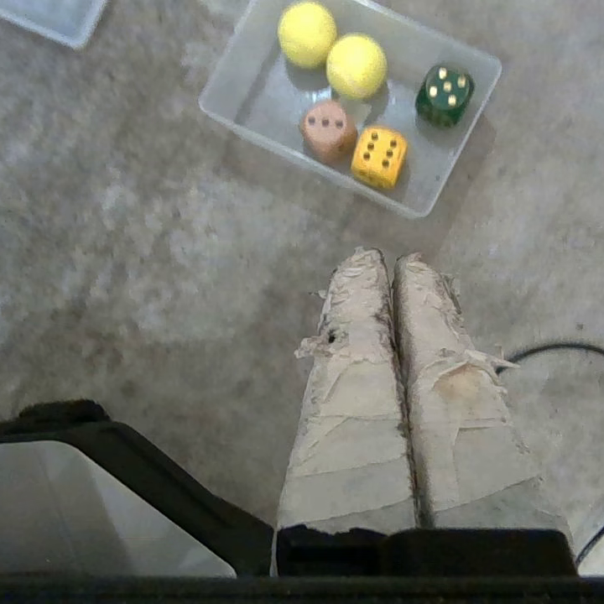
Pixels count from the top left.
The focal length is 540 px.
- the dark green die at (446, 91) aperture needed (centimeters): 5
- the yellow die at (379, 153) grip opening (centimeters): 5
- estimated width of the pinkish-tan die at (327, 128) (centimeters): 5
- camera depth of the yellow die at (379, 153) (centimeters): 57
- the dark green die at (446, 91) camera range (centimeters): 56
